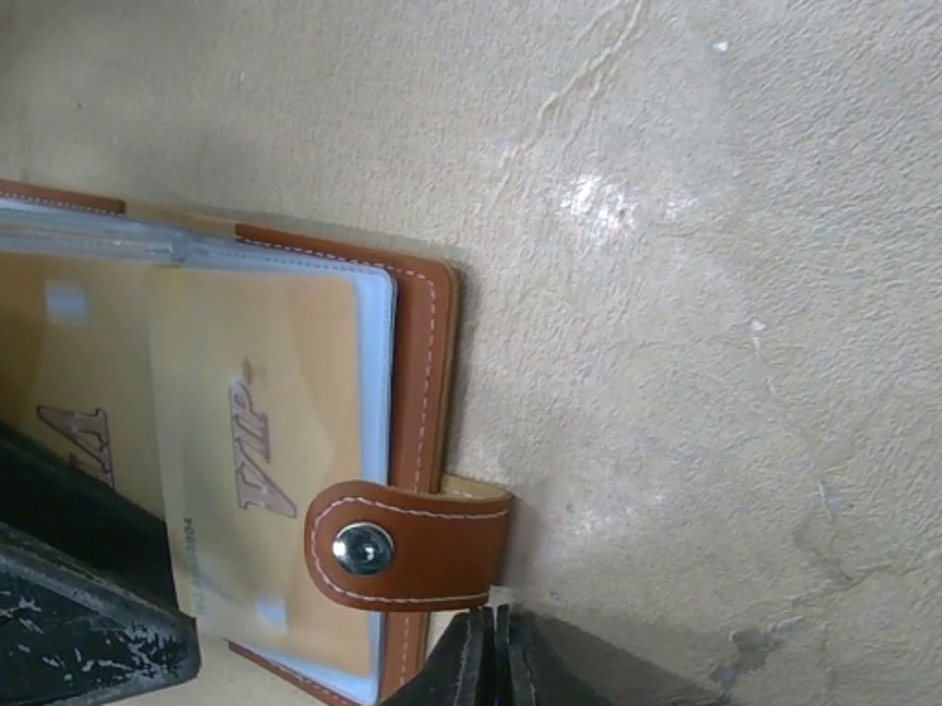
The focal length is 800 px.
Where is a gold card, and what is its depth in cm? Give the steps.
Pixel: (251, 330)
Edge pixels: (251, 273), (267, 649)
Apparent span = √((267 - 251)² + (649 - 273)²) = 376 px
Real span ≈ 8.1 cm
Depth = focal length · real span / apparent span = 800 · 8.1 / 376 = 17.2 cm
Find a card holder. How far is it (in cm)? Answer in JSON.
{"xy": [437, 511], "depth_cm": 13.3}
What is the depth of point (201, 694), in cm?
21.6
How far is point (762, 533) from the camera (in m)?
0.126
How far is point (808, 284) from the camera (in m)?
0.116
